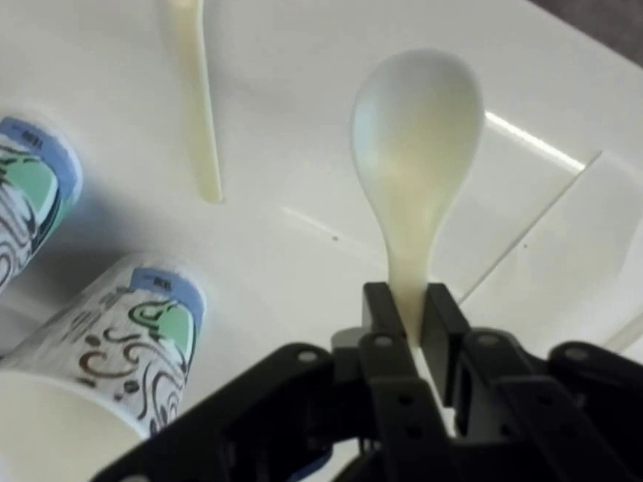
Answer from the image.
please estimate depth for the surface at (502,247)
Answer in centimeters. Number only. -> 28
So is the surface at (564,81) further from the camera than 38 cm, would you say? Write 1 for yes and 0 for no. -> 0
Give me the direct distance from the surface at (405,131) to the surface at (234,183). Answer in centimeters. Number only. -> 13
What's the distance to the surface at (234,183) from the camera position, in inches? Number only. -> 11
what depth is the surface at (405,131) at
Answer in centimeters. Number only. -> 16
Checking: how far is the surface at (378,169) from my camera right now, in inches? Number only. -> 7
